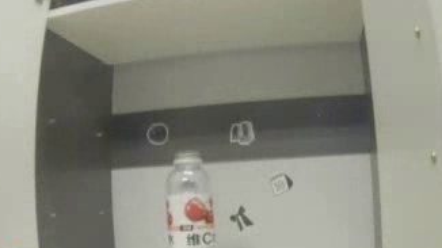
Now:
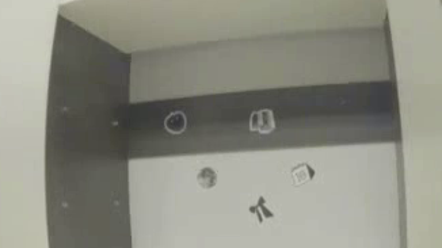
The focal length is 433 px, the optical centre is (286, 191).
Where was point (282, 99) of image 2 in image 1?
[261, 111]
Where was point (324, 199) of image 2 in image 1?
[302, 208]
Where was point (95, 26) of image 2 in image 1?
[81, 39]
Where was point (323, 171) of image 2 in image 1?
[300, 181]
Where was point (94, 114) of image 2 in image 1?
[79, 125]
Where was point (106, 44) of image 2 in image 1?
[90, 56]
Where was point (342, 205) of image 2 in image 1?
[319, 213]
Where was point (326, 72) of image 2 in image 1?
[303, 85]
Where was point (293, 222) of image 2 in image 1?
[272, 231]
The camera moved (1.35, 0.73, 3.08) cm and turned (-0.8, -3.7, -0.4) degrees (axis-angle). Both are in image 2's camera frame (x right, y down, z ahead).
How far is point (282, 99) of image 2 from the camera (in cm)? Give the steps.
Same point in image 1: (261, 111)
Lens distortion: too large to triangulate
Depth by eye ≈ 80.3 cm
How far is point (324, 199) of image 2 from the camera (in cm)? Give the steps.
Same point in image 1: (302, 208)
Lens distortion: small
Without the rotation = (302, 208) rotated by (0.8, 3.7, 0.4) degrees = (330, 202)
Shift in x = 330 - 324 = 6 px, too small to triangulate
Depth by eye ≈ 80.4 cm
